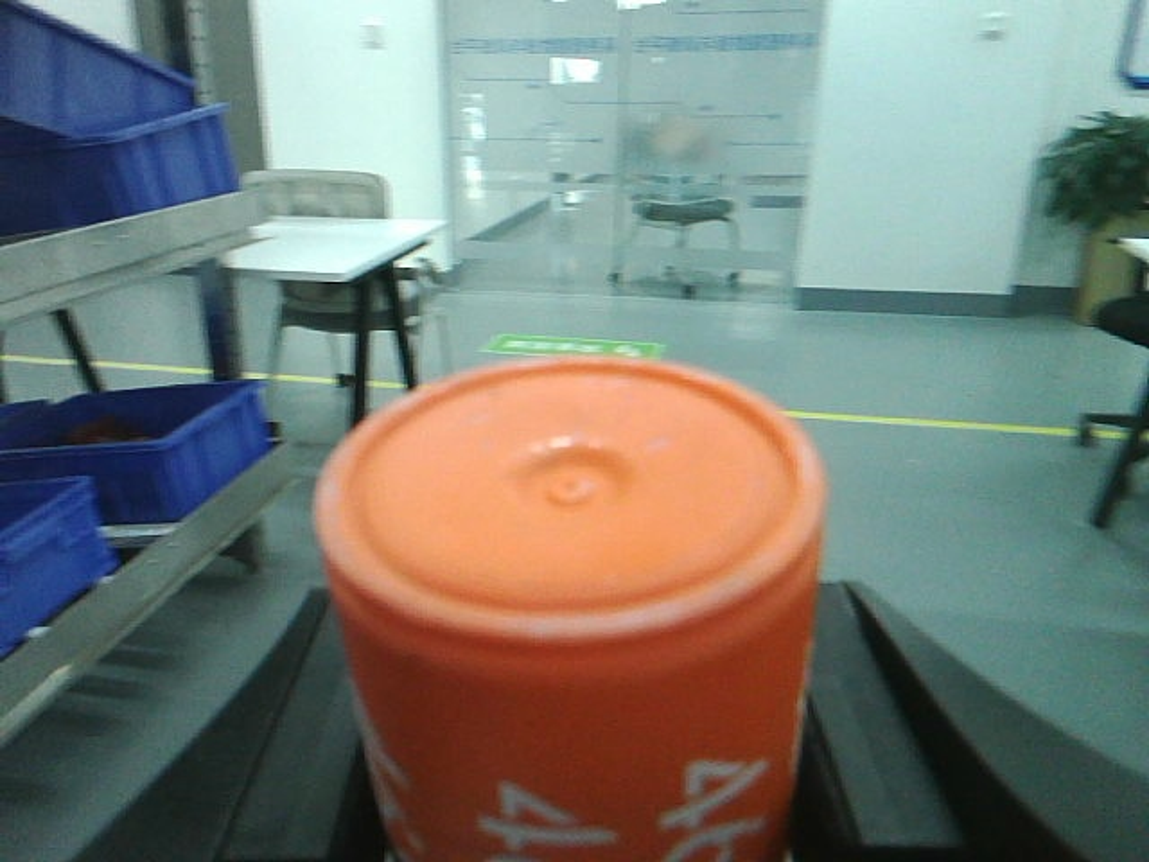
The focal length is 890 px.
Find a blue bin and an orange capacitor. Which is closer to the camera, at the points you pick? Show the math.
Blue bin: pixel (54, 548), depth ≈ 139.4 cm
Orange capacitor: pixel (571, 546), depth ≈ 7.5 cm
Comparison: 7.5 < 139.4
Answer: orange capacitor
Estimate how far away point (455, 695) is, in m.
0.072
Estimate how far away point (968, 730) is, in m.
0.076
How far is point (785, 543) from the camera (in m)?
0.074
